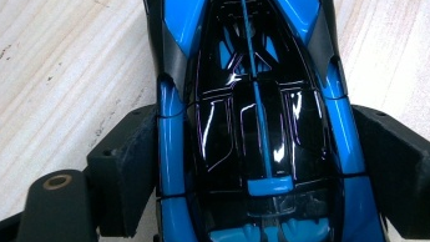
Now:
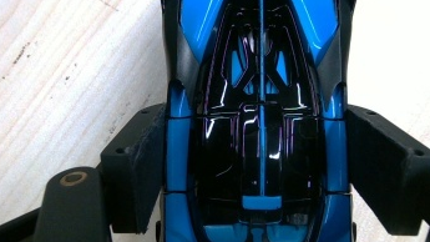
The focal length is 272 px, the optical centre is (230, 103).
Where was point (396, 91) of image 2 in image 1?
[425, 65]
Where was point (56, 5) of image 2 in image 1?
[43, 7]
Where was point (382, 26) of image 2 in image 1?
[393, 1]
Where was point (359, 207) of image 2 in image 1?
hidden
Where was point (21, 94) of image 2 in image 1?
out of view
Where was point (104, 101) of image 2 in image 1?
[90, 100]
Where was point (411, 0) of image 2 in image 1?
out of view
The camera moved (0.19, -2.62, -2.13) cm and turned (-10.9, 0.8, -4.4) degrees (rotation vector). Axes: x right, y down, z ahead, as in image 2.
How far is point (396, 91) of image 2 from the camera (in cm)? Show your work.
Same point in image 1: (425, 65)
Lens distortion: small
With the camera's turn undone = (425, 65) rotated by (10.9, -0.8, 4.4) degrees = (431, 27)
Disparity in y = 27 - 91 = -64 px
Pixels from centre = 27 - 103 = -76 px
Depth = (focal length · move down - pixels from centre · move ahead) / disparity = (272 · (-2.62) - (-76) · (-2.13)) / (-64) = (-712.64 - 161.88) / (-64) = -874.52 / (-64) = 13.7 cm
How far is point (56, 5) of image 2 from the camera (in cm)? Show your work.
Same point in image 1: (43, 7)
Lens distortion: small
With the camera's turn undone = (43, 7) rotated by (10.9, -0.8, 4.4) degrees = (29, -74)
Disparity in y = -74 - 5 = -79 px
Pixels from centre = -74 - 103 = -177 px
Depth = (focal length · move down - pixels from centre · move ahead) / disparity = (272 · (-2.62) - (-177) · (-2.13)) / (-79) = (-712.64 - 377.01) / (-79) = -1089.65 / (-79) = 13.8 cm
